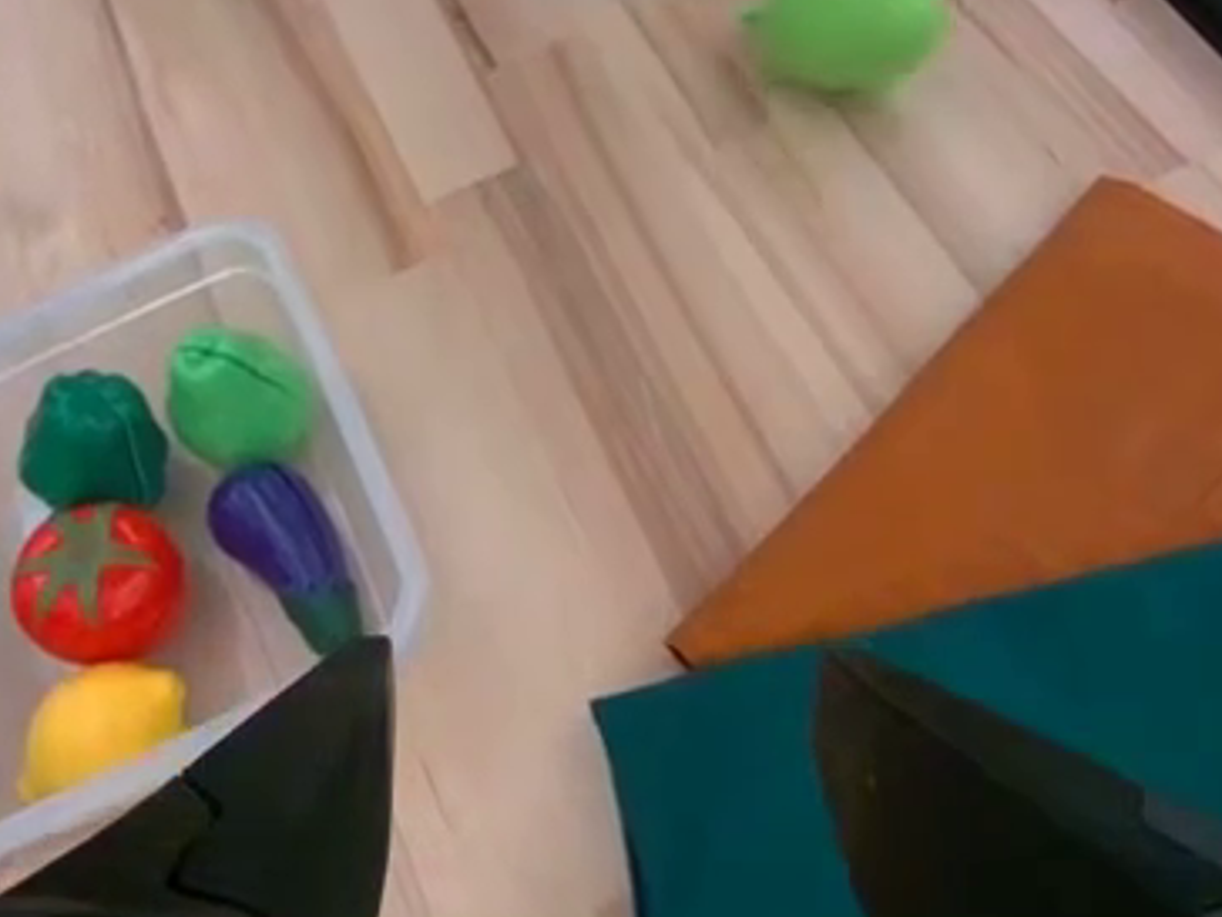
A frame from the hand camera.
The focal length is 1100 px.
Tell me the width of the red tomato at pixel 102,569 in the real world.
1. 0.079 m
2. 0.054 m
2
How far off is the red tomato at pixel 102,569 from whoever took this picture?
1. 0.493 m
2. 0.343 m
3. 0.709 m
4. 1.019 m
2
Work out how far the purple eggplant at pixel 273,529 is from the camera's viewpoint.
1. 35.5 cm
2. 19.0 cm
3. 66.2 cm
1
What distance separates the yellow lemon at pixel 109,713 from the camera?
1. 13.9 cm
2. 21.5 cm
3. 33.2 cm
3
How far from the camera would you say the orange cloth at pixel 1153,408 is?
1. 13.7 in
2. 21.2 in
1
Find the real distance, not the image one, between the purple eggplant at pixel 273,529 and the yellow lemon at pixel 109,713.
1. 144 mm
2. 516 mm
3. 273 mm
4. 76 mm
4
